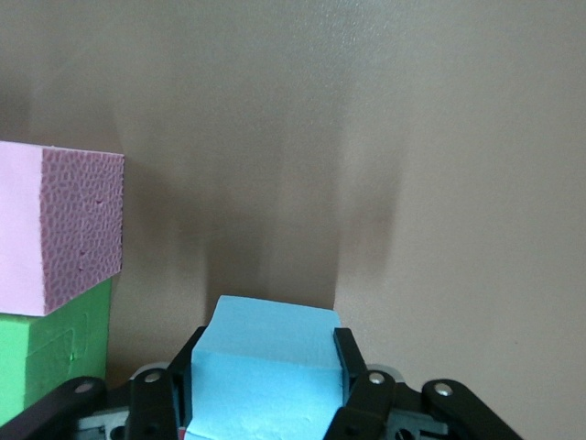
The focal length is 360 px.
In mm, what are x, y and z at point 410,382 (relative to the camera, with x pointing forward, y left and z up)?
(194, -63, -87)

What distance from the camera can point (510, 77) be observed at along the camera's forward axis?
0.172m

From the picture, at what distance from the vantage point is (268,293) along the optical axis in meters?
0.185

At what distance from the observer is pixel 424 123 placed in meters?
0.175

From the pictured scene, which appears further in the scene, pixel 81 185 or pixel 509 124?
pixel 509 124

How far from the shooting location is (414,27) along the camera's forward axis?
0.168 metres

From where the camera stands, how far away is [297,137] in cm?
17.5

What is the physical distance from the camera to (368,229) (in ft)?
0.596

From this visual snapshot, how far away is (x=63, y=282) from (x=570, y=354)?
0.251 m

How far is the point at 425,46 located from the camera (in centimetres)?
17.0

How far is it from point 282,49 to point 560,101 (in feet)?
0.458

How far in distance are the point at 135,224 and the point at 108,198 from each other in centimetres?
2.1

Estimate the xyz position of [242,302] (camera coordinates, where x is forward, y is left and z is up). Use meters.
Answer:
(0.168, 0.025, -0.037)

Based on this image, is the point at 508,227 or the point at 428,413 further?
the point at 508,227

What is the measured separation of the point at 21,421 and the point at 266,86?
6.02 inches

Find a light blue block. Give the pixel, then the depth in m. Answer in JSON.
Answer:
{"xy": [265, 370], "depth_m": 0.122}

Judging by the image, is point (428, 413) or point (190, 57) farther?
point (190, 57)

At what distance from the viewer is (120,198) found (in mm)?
175
